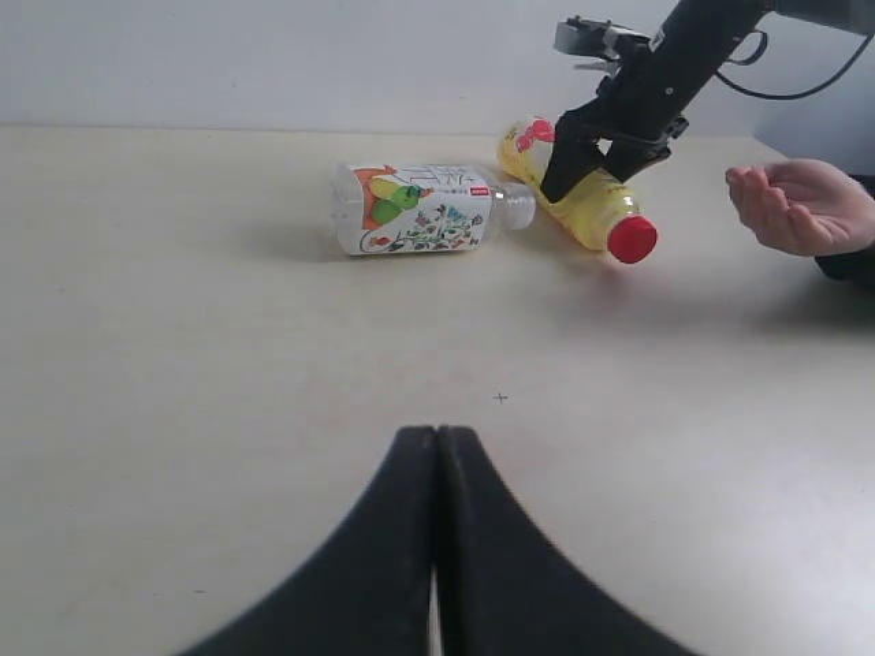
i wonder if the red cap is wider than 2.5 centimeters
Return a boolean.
true
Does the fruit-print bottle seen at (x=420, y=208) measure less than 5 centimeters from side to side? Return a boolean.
false
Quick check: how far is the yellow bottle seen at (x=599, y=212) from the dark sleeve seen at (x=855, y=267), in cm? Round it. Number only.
22
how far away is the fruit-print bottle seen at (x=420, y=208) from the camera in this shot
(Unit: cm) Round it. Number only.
53
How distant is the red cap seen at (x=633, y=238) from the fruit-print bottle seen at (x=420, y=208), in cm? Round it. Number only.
20
